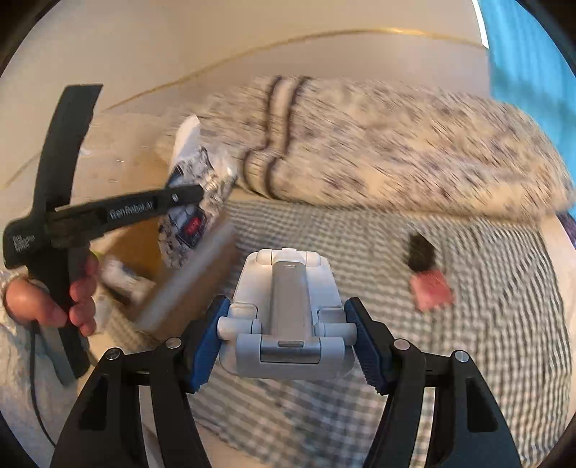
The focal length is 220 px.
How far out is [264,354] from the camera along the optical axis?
0.083 meters

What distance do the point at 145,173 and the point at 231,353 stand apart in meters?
1.106

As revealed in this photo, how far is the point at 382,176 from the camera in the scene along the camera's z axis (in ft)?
1.594

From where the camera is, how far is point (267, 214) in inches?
23.52

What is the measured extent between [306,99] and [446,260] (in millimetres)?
725

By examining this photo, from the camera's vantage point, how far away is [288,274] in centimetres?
12.1

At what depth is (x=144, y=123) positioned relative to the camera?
106.3 cm

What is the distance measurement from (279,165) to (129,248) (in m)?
0.462

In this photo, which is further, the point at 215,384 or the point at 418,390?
the point at 215,384

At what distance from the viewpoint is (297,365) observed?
8.3 cm

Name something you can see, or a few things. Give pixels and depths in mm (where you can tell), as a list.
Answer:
- cardboard box (172, 273)
- tissue pack (190, 225): 200 mm

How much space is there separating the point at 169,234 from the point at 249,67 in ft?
4.732

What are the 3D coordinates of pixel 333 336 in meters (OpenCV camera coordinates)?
(0.020, 0.042, 0.091)

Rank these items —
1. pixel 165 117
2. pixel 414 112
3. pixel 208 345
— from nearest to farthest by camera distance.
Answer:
pixel 208 345 < pixel 414 112 < pixel 165 117

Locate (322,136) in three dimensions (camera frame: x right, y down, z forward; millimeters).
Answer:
(118, -363, 702)

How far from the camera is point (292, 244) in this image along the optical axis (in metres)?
0.492

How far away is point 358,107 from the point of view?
2.166ft

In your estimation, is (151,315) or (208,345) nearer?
(208,345)
